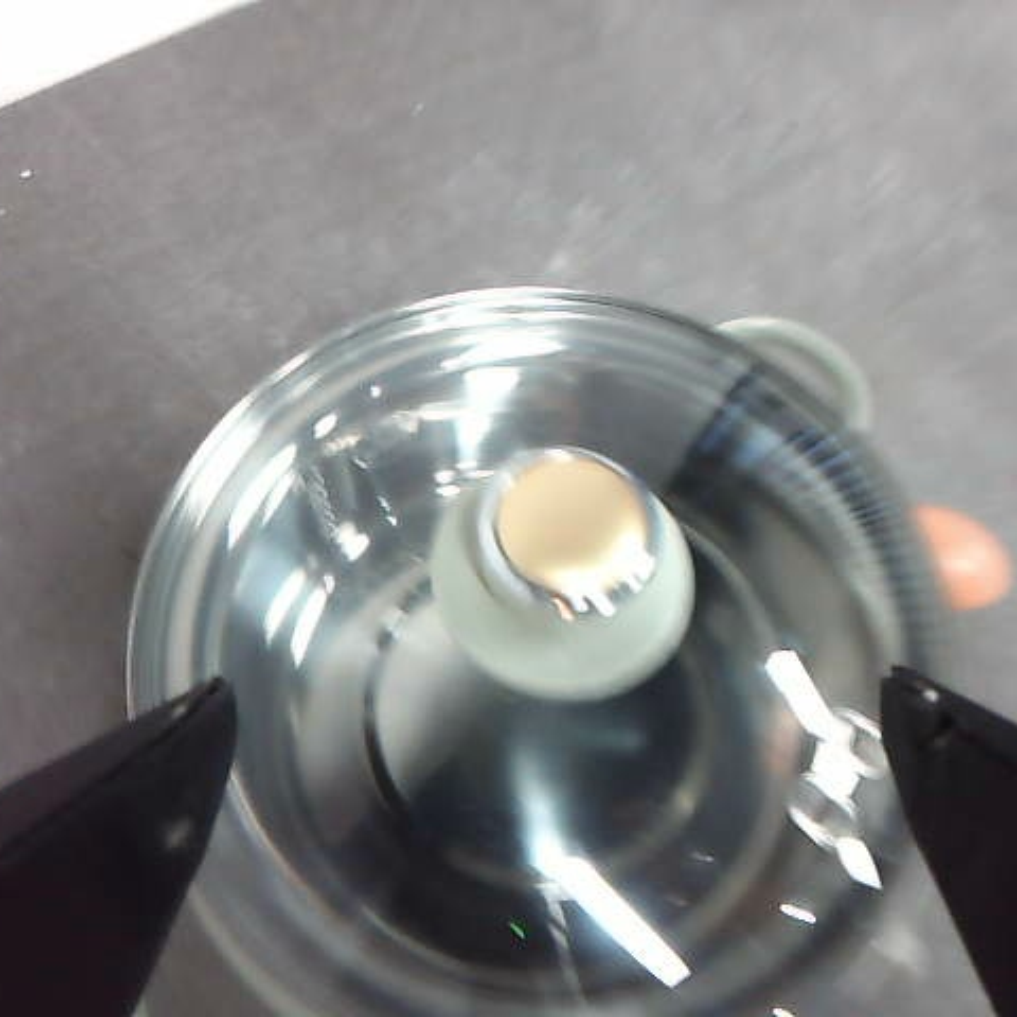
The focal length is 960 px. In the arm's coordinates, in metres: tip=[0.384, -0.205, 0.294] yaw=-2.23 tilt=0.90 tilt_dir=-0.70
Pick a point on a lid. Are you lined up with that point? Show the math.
Lid: pixel (556, 594)
Where the gripper would land if it went straight down: (526, 952)
Error right in the image ≈ 0.003 m
Error up in the image ≈ 0.058 m
Image right, in the arm's axes = (cos(yaw), sin(yaw)) = (cos(-2.23), sin(-2.23)) = (-0.612, -0.790)
Image up, in the arm's axes = (-sin(yaw), cos(yaw)) = (0.790, -0.612)
Move = error right × image right + error up × image up = 0.003 × (-0.612, -0.790) + 0.058 × (0.790, -0.612) = (0.044, -0.038) m
New position = tip + move = (0.384, -0.205) + (0.044, -0.038) = (0.428, -0.243) m
Distance to move = √(0.044² + (-0.038)²) = 0.058 m
Lined up (within 0.02 m)? 0.058 ≥ 0.02, so no
